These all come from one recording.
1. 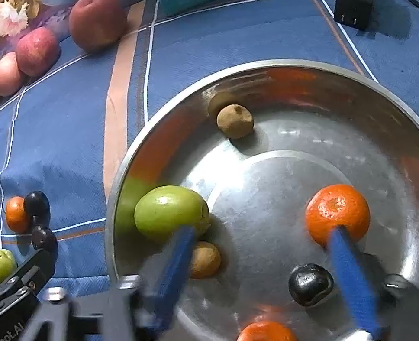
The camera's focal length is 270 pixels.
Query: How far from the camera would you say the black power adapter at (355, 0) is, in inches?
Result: around 7.4 in
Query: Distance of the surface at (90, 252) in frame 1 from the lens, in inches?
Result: around 8.2 in
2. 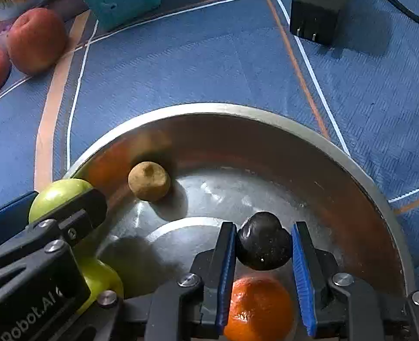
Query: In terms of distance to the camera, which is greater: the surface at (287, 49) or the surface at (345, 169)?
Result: the surface at (287, 49)
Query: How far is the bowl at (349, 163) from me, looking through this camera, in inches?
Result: around 4.8 in
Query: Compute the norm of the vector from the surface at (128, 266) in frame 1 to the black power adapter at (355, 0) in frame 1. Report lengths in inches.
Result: around 11.7 in
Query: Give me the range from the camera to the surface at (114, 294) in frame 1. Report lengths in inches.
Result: around 2.8 in
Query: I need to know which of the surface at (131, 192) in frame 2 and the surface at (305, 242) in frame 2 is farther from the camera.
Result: the surface at (131, 192) in frame 2
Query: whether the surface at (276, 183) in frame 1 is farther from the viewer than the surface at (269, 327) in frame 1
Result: yep
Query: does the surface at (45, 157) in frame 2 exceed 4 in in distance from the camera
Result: yep
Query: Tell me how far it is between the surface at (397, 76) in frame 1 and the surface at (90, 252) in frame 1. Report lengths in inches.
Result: around 12.4 in
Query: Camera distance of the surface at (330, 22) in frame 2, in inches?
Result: around 6.4 in
